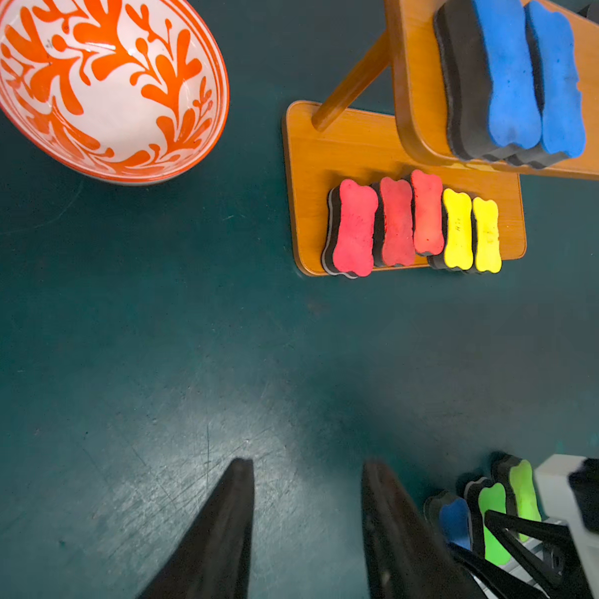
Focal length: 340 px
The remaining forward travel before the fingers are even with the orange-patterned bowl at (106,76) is 7.1 in.
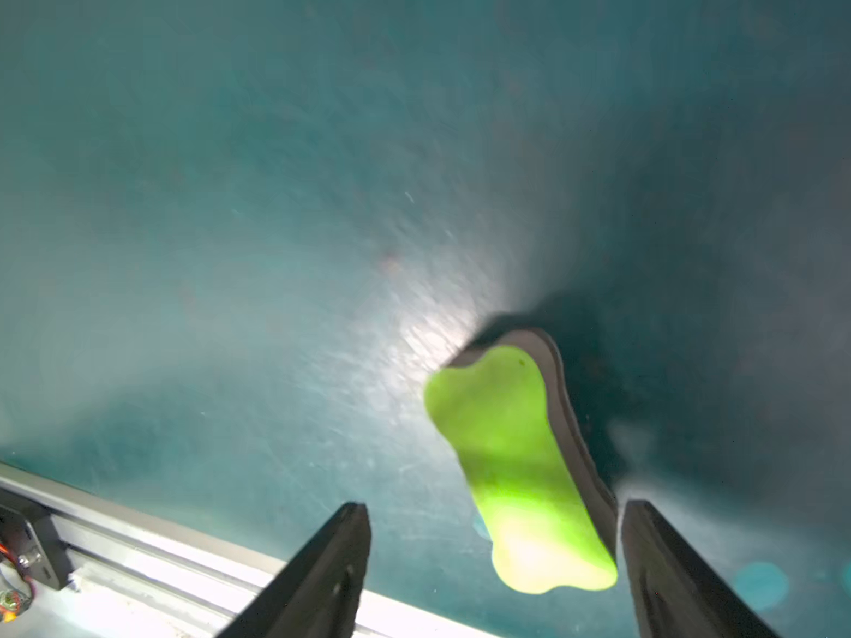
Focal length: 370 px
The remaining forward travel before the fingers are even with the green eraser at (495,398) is 0.6 in.
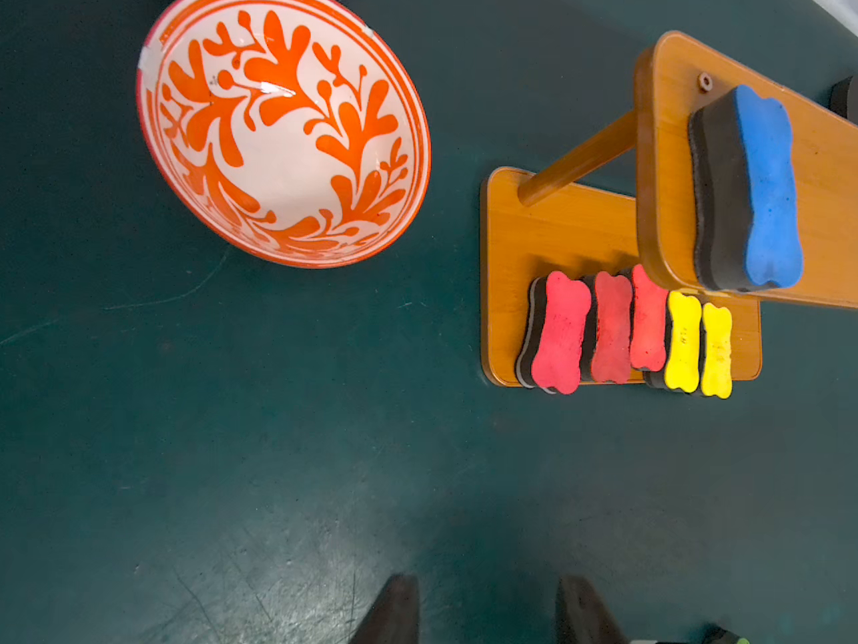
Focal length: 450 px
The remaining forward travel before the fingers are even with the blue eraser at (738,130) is 4.6 in.
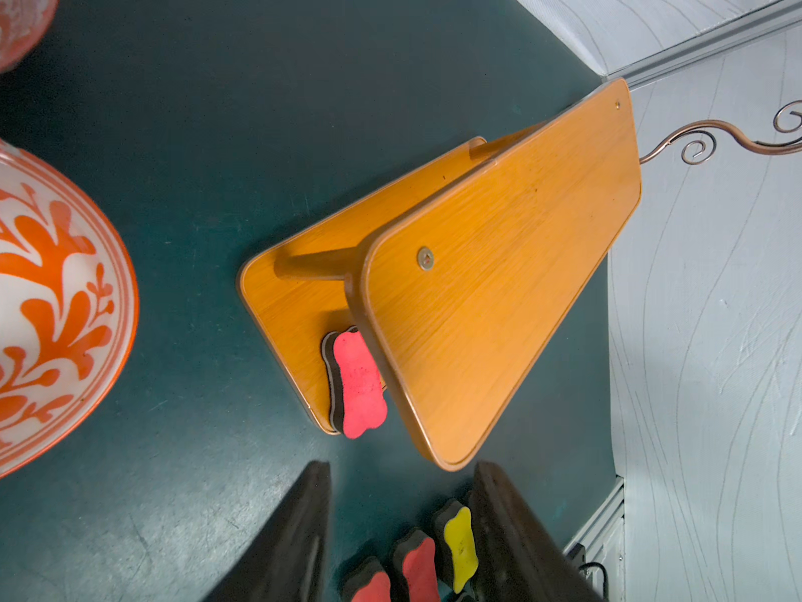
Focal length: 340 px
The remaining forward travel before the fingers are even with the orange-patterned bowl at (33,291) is 2.7 in.
